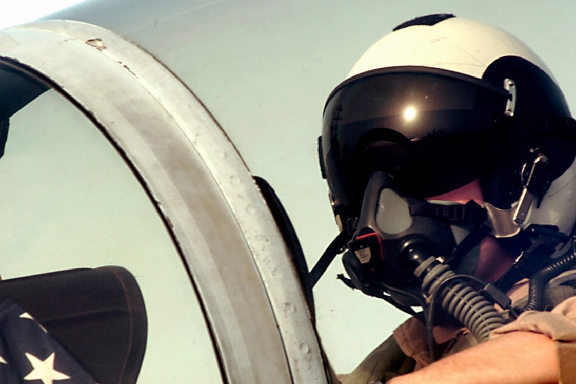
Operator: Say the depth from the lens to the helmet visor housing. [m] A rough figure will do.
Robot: 1.3m.
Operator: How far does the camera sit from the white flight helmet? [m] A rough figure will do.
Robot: 1.3m.
